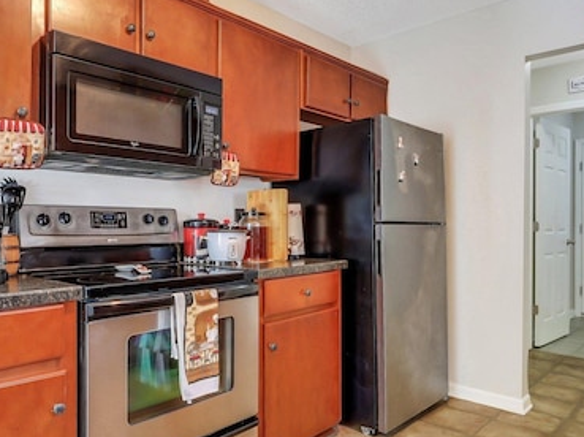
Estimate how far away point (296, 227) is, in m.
2.672
